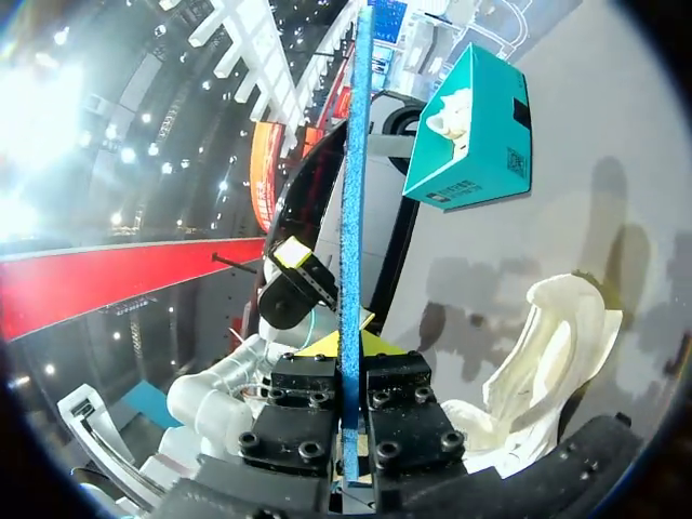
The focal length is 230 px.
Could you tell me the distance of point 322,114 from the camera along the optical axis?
6.074 meters

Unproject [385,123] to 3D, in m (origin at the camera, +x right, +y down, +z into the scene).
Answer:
(0.455, -1.554, 2.503)

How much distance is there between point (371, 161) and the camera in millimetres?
2530

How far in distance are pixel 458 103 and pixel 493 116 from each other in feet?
0.606

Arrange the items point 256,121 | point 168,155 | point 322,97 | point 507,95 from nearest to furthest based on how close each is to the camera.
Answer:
point 507,95, point 168,155, point 256,121, point 322,97

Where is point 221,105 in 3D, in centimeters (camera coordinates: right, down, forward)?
(-337.3, -382.3, 449.5)

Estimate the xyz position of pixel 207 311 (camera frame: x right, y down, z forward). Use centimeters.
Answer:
(-415.9, 182.5, 565.1)

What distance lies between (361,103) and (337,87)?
7887mm

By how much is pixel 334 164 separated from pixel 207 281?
5.290 meters

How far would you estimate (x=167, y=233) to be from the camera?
4227 mm

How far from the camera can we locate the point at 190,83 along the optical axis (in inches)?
131.03

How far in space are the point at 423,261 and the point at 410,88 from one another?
20.231 ft

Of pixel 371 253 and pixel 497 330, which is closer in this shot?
pixel 497 330

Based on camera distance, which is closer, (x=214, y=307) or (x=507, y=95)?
(x=507, y=95)

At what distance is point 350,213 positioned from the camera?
78 millimetres

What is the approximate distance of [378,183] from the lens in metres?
2.566

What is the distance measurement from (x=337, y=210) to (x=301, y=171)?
0.654m

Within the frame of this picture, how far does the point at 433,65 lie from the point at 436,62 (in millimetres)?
162

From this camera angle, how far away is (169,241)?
14.013ft

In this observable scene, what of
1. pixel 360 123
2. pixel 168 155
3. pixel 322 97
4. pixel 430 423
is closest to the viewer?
pixel 430 423

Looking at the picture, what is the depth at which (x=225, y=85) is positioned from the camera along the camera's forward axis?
430.4 cm

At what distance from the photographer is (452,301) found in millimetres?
478

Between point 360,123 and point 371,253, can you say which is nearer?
point 360,123
